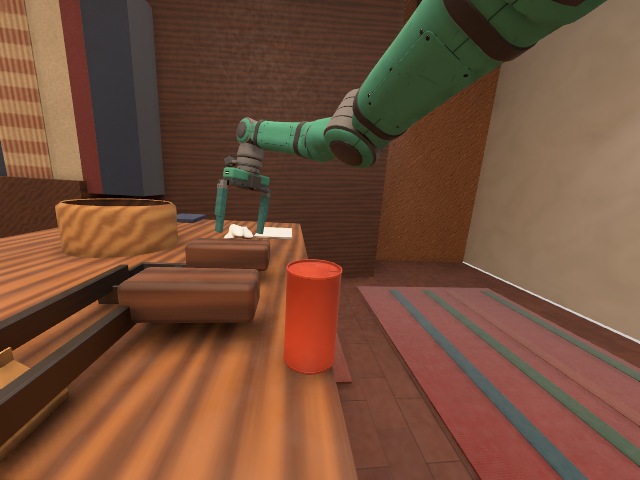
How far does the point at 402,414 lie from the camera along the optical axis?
3.860 ft

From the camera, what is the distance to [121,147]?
2.028 meters

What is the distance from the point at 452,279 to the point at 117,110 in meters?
3.759

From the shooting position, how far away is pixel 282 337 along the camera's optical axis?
38.4 cm

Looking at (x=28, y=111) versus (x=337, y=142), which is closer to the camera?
(x=337, y=142)

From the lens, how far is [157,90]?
2.280 metres

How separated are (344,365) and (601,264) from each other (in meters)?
2.532

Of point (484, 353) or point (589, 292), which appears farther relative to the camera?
point (589, 292)

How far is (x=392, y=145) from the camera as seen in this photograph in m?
3.368

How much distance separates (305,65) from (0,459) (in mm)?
2855

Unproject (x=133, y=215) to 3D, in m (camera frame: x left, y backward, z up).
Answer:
(0.529, -0.704, 0.070)

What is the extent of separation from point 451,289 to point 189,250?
2817 millimetres

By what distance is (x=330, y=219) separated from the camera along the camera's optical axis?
273.0 cm

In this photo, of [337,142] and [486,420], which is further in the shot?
[486,420]

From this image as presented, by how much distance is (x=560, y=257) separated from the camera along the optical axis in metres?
2.541

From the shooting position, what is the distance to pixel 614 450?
3.447 ft

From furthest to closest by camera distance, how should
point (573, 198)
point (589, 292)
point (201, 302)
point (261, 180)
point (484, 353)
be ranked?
point (573, 198) → point (589, 292) → point (484, 353) → point (261, 180) → point (201, 302)

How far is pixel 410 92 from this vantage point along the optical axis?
0.276 meters

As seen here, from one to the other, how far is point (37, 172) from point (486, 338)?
3.711m

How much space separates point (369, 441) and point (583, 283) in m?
2.650

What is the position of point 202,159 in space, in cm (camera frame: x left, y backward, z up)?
(116.1, -245.2, 79.5)

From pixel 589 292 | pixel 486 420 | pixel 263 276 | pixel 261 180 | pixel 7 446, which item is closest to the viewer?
pixel 7 446

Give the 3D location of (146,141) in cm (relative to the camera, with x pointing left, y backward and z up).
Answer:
(149.4, -213.7, 84.8)
